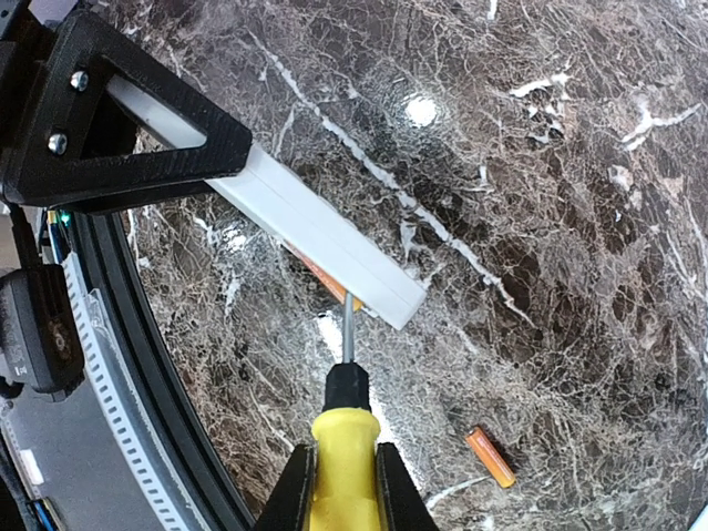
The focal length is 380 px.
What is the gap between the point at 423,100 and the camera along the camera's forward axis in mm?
208

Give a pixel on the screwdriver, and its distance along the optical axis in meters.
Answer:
(338, 460), 0.083 meters

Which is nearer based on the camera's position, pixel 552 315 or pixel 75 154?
pixel 75 154

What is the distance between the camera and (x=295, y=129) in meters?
0.233

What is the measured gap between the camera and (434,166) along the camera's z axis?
207 mm

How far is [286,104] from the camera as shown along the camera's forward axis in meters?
0.235

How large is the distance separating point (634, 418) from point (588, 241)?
11.0cm

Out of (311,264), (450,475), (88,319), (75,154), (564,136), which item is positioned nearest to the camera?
(75,154)

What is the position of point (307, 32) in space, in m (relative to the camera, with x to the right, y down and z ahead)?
(-0.032, -0.163, 0.231)

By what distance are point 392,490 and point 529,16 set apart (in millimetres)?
254

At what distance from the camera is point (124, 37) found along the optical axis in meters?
0.093

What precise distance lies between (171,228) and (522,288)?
0.246 m

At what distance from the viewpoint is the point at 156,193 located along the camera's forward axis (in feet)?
0.485

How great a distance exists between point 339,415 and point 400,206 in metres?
0.143

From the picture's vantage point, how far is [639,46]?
163 millimetres

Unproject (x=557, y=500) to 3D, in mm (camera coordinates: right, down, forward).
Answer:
(128, 146, 182)

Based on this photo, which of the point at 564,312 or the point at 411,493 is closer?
the point at 411,493

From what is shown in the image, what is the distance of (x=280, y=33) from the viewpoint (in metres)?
0.237
